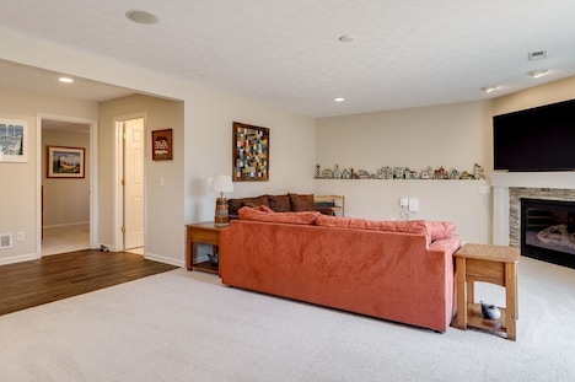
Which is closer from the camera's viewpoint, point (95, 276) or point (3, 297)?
point (3, 297)

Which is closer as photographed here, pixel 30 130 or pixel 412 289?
pixel 412 289

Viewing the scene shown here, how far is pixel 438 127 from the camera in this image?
6.08 meters

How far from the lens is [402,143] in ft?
21.0

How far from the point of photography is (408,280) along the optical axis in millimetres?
2810

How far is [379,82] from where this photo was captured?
4598mm

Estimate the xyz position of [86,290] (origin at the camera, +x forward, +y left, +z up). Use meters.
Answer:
(3.64, 2.03, -1.00)

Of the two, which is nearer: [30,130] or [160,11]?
[160,11]

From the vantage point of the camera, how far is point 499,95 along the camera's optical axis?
5.39 metres

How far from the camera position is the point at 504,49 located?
341cm

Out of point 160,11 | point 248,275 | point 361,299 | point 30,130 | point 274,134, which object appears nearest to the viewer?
point 160,11

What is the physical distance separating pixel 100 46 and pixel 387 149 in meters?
4.90

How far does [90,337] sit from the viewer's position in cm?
260

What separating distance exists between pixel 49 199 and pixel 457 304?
27.0 ft

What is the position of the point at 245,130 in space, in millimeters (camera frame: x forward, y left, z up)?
(5447, 652, 924)

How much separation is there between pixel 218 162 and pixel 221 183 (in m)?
0.78

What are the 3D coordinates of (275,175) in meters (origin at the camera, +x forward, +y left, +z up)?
(6.30, 0.21, 0.29)

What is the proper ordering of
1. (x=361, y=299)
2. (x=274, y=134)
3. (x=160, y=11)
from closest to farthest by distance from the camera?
1. (x=160, y=11)
2. (x=361, y=299)
3. (x=274, y=134)

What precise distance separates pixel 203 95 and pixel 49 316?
9.95 feet

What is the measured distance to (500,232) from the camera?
5521 millimetres

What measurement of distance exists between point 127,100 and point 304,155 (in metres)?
3.33

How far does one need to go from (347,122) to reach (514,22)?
13.9ft

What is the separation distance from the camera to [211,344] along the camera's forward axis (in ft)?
8.34
